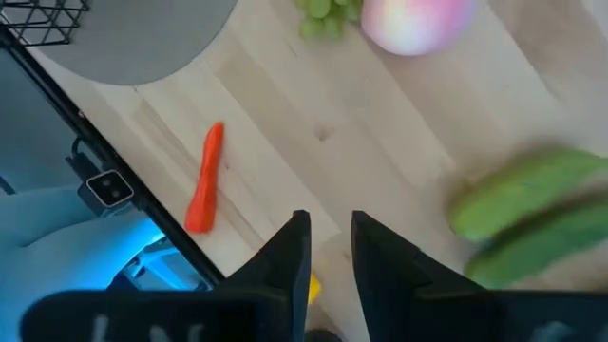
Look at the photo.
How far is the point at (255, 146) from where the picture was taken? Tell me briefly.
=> In camera coordinates, the point at (255, 146) has a depth of 347 millimetres.
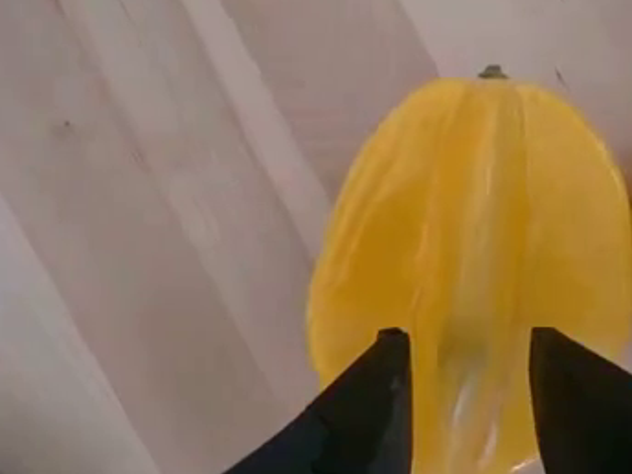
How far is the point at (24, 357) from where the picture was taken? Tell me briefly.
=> In camera coordinates, the point at (24, 357) has a depth of 212 millimetres.
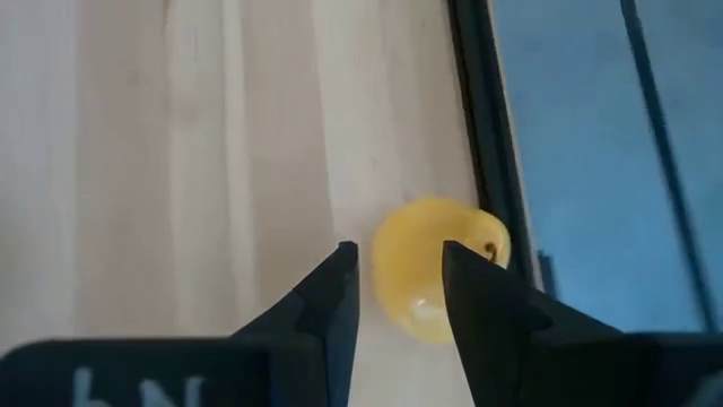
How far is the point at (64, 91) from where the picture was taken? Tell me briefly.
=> In camera coordinates, the point at (64, 91) has a depth of 205 millimetres.
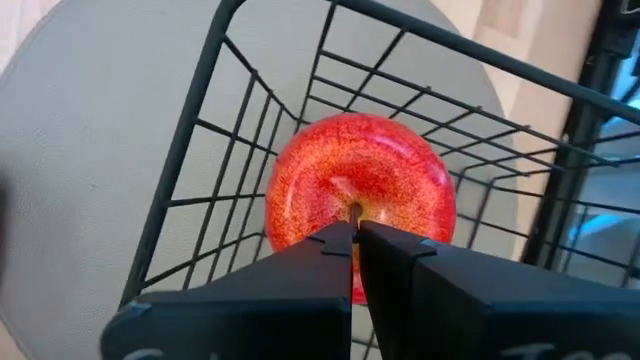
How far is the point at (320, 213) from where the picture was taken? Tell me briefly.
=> In camera coordinates, the point at (320, 213) has a depth of 124 millimetres.
